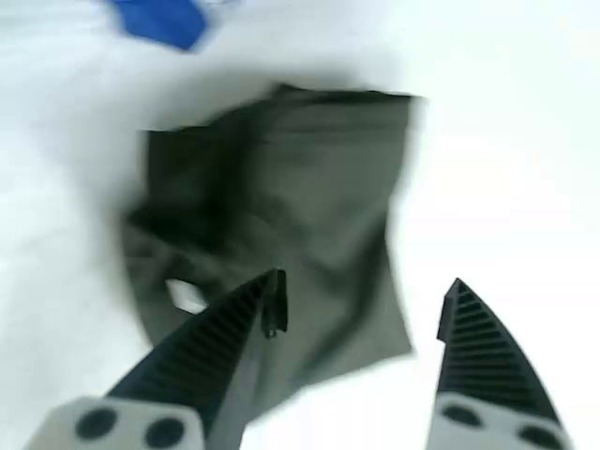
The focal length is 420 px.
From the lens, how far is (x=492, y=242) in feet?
0.931

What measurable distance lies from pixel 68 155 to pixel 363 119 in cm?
14.9

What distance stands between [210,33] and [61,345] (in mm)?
181

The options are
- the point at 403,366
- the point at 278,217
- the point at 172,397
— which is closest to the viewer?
the point at 172,397

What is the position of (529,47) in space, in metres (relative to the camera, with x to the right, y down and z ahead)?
(0.144, -0.117, 0.278)

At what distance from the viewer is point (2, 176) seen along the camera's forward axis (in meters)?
0.206

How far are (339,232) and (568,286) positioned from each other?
7.61 inches

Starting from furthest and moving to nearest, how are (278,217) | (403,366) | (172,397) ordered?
(403,366) > (278,217) > (172,397)

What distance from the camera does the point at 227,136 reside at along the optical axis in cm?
20.8

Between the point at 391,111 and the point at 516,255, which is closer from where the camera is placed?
the point at 391,111

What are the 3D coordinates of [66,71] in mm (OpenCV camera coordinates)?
(-120, -76, 209)

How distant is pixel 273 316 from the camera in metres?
0.127

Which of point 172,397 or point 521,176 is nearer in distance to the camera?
point 172,397

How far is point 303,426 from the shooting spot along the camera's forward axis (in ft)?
0.847

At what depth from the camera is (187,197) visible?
0.212 metres

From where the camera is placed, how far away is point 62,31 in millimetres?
206

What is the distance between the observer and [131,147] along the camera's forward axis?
0.220 m

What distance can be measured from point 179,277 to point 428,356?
167 millimetres

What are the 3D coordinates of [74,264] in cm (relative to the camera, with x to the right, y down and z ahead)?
(-12.1, 2.0, 21.9)

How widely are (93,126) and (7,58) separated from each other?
48mm

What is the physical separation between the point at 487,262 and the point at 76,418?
0.265 meters

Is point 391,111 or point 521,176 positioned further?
point 521,176

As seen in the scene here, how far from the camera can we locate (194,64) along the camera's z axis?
223 millimetres
